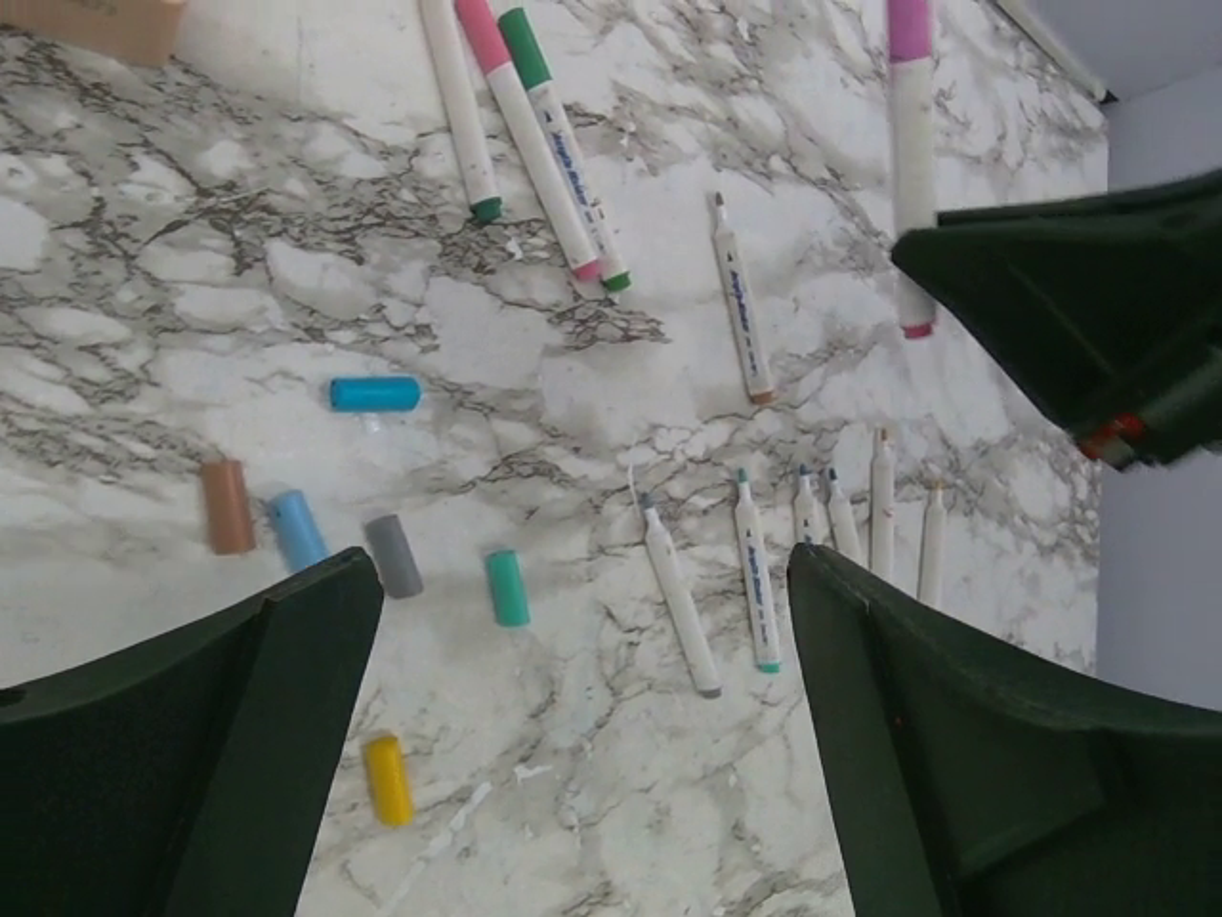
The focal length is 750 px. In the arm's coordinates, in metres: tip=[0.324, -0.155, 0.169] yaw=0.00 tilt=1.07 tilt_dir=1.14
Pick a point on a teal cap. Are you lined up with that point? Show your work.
Teal cap: pixel (503, 568)
Where the gripper would land if lowered straight down: (336, 535)
Offset right in the image ≈ 0.066 m
Offset up in the image ≈ -0.015 m
Image right, in the arm's axes = (cos(yaw), sin(yaw)) = (cos(0.00), sin(0.00)) = (1.000, 0.000)
Image up, in the arm's axes = (-sin(yaw), cos(yaw)) = (0.000, 1.000)
Move = offset right × image right + offset up × image up = 0.066 × (1.000, 0.000) + (-0.015) × (0.000, 1.000) = (0.066, -0.015) m
Target = tip + move = (0.324, -0.155) + (0.066, -0.015) = (0.390, -0.170) m
Distance to move = √(0.066² + (-0.015)²) = 0.068 m
Lined up (within 0.02 m)? 0.068 ≥ 0.02, so no
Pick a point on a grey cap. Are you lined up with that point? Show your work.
Grey cap: pixel (392, 553)
Where the gripper would land if lowered straight down: (336, 535)
Offset right in the image ≈ 0.019 m
Offset up in the image ≈ -0.006 m
Image right, in the arm's axes = (cos(yaw), sin(yaw)) = (cos(0.00), sin(0.00)) = (1.000, 0.000)
Image up, in the arm's axes = (-sin(yaw), cos(yaw)) = (0.000, 1.000)
Move = offset right × image right + offset up × image up = 0.019 × (1.000, 0.000) + (-0.006) × (0.000, 1.000) = (0.019, -0.006) m
Target = tip + move = (0.324, -0.155) + (0.019, -0.006) = (0.343, -0.161) m
Distance to move = √(0.019² + (-0.006)²) = 0.01992 m
Lined up (within 0.02 m)? 0.01992 < 0.02, so yes
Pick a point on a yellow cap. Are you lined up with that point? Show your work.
Yellow cap: pixel (384, 755)
Where the gripper would land if lowered straight down: (336, 535)
Offset right in the image ≈ 0.018 m
Offset up in the image ≈ -0.081 m
Image right, in the arm's axes = (cos(yaw), sin(yaw)) = (cos(0.00), sin(0.00)) = (1.000, 0.000)
Image up, in the arm's axes = (-sin(yaw), cos(yaw)) = (0.000, 1.000)
Move = offset right × image right + offset up × image up = 0.018 × (1.000, 0.000) + (-0.081) × (0.000, 1.000) = (0.018, -0.081) m
Target = tip + move = (0.324, -0.155) + (0.018, -0.081) = (0.342, -0.236) m
Distance to move = √(0.018² + (-0.081)²) = 0.083 m
Lined up (within 0.02 m)? 0.083 ≥ 0.02, so no
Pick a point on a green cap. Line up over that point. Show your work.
Green cap: pixel (527, 71)
Where the gripper would land if lowered straight down: (336, 535)
Offset right in the image ≈ 0.072 m
Offset up in the image ≈ 0.194 m
Image right, in the arm's axes = (cos(yaw), sin(yaw)) = (cos(0.00), sin(0.00)) = (1.000, 0.000)
Image up, in the arm's axes = (-sin(yaw), cos(yaw)) = (0.000, 1.000)
Move = offset right × image right + offset up × image up = 0.072 × (1.000, 0.000) + 0.194 × (0.000, 1.000) = (0.072, 0.194) m
Target = tip + move = (0.324, -0.155) + (0.072, 0.194) = (0.396, 0.039) m
Distance to move = √(0.072² + 0.194²) = 0.207 m
Lined up before the move (within 0.02 m)? 0.207 ≥ 0.02, so no
